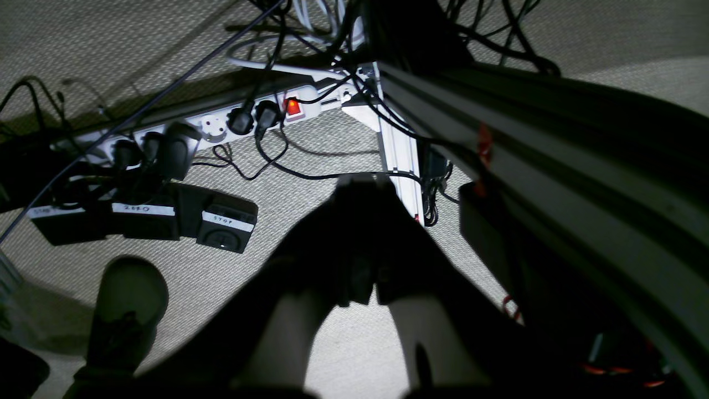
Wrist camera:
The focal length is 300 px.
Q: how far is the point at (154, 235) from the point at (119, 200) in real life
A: 8 cm
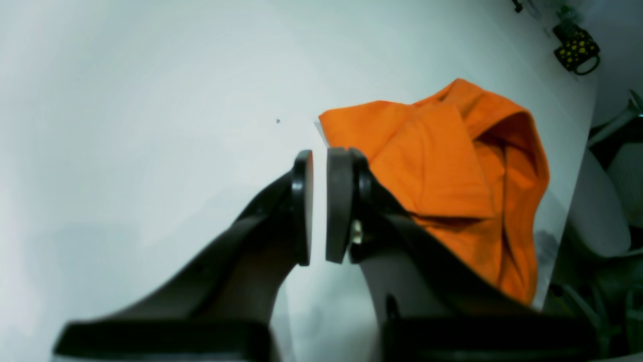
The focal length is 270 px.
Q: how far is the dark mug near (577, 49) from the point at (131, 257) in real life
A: 100 cm
